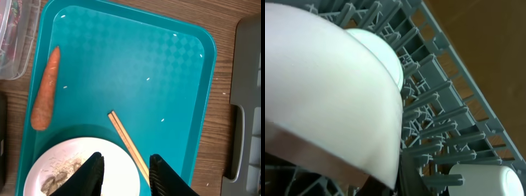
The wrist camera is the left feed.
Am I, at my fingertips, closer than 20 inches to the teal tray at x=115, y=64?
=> Yep
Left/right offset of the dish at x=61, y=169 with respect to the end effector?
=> Left by 0.106 meters
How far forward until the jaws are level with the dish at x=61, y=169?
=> 0.135 meters
